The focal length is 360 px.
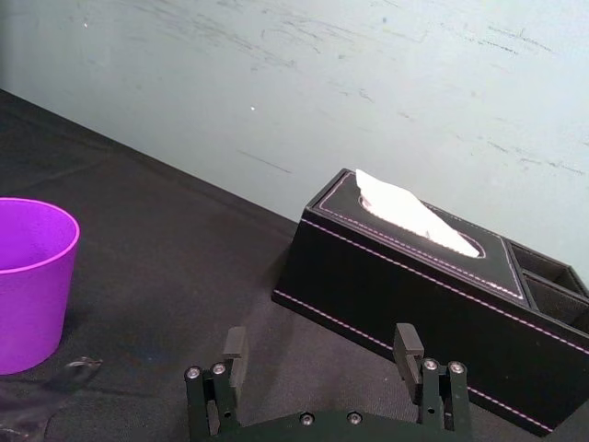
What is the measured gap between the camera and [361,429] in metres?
0.11

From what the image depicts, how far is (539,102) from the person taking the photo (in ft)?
1.72

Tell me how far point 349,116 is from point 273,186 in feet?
0.66

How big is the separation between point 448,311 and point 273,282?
6.00 inches

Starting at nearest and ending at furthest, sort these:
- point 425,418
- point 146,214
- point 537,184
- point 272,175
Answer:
point 425,418 → point 146,214 → point 537,184 → point 272,175

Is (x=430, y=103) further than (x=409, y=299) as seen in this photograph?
Yes

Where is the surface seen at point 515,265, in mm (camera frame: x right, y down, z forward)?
(180, 32, 297)

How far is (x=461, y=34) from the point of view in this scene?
52.6 cm

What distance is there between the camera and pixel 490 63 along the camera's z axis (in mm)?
527

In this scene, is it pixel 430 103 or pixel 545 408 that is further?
pixel 430 103

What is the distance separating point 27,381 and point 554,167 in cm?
66.5

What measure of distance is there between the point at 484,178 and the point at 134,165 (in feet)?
1.72

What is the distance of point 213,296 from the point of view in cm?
29.7

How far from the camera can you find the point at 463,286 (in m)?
0.25

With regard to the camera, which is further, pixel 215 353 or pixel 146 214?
pixel 146 214

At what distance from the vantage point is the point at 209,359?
0.25 metres

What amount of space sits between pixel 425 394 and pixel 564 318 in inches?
8.74

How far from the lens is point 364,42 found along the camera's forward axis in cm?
57.4

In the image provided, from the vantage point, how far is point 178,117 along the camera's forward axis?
0.74 meters

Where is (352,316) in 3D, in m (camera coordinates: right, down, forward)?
(0.044, 0.072, 0.292)

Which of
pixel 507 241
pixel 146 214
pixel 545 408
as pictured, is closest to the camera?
pixel 545 408

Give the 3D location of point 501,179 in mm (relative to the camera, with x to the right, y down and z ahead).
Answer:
(325, -77, 577)

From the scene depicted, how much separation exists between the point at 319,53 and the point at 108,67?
0.46 m
